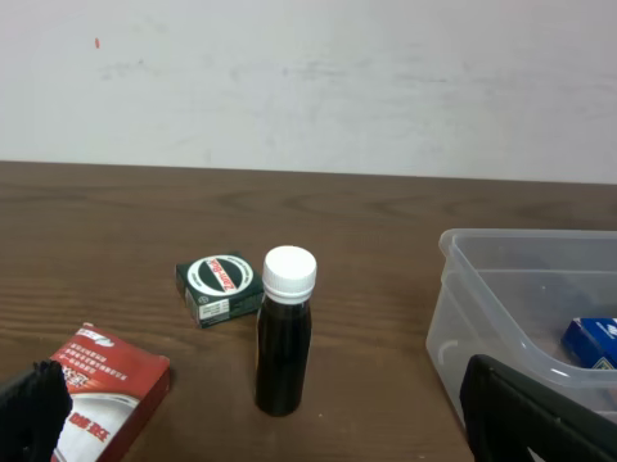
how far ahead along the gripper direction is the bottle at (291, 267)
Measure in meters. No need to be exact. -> I'd say 0.13 meters.
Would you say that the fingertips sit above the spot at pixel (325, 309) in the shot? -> No.
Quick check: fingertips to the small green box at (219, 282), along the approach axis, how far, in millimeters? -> 224 millimeters in the pointing direction.
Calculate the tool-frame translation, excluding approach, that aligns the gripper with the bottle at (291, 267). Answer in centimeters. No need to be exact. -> To line the gripper up with the bottle at (291, 267) in its own frame, it should move 2 centimeters right and 5 centimeters down.
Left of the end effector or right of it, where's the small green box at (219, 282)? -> Left, judging by the image.
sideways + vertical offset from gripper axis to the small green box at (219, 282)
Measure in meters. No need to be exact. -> Move the gripper 0.03 meters left and 0.12 meters down.
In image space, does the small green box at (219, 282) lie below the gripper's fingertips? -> No.
